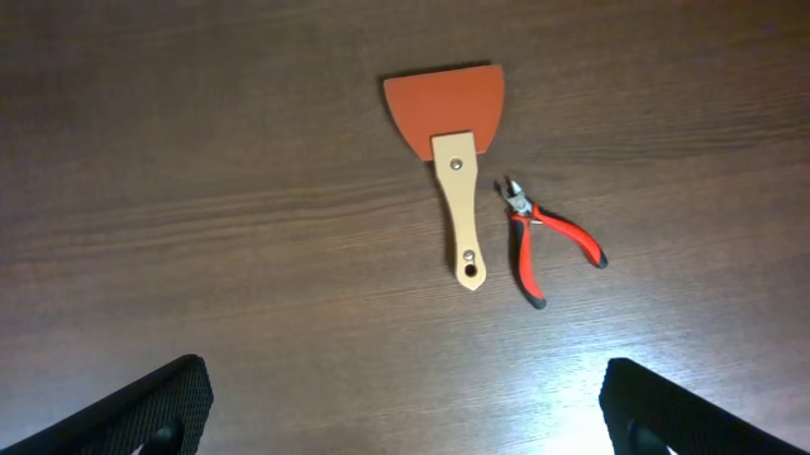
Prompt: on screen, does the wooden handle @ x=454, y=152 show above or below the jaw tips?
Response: Above.

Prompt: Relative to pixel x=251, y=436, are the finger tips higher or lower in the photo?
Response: Higher.

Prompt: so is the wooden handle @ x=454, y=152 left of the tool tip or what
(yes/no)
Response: No.

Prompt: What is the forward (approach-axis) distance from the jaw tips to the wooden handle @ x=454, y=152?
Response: About 0.262 m.

